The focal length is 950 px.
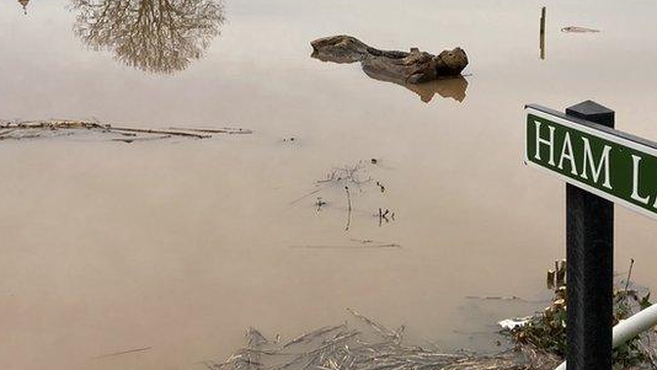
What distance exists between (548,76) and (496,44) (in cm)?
345

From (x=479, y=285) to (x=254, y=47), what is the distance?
40.7ft

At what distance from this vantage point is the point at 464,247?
7.60m

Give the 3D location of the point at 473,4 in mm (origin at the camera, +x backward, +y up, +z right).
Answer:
(-25039, 4786, 3821)

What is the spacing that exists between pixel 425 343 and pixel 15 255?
356 cm

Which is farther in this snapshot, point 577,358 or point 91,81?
point 91,81

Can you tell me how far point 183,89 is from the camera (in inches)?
578

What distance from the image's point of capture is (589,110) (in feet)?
9.71

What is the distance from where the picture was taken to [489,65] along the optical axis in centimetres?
1653

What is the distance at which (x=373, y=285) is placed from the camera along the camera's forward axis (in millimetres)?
6882

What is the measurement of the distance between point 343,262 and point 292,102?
6.43 meters

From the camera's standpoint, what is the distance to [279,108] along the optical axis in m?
13.1

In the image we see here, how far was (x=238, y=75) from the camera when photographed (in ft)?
51.5

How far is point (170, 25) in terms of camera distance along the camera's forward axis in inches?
853

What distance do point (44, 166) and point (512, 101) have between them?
6.75 meters

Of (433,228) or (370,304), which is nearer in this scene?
(370,304)

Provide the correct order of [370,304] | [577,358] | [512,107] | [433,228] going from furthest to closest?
[512,107] > [433,228] > [370,304] > [577,358]

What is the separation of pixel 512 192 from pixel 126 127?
5.35 metres

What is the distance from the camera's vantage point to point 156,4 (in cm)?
2552

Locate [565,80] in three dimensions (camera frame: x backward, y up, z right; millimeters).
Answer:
(-15049, 1659, 3752)

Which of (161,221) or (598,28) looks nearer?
(161,221)

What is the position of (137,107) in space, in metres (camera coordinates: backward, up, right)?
(-13.46, 1.11, -2.73)

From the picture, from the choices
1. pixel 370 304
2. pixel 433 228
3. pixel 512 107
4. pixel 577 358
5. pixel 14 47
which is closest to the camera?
pixel 577 358
